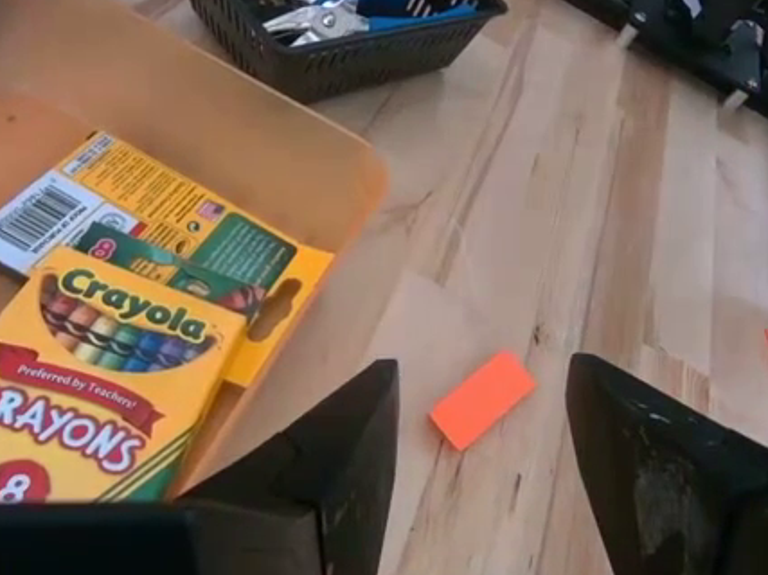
the translucent orange plastic bin located at (11, 61) up/down offset (gripper frame) (inches)	up: 2.3
wrist image vertical delta from the gripper axis to the orange stub located at (475, 406) (inches)	down: 3.1
lateral correction for the translucent orange plastic bin located at (11, 61)	left
the translucent orange plastic bin located at (11, 61) depth value (inches)	9.8
jaw tips to the orange stub located at (475, 406) forward along the approach axis (inches)	4.6
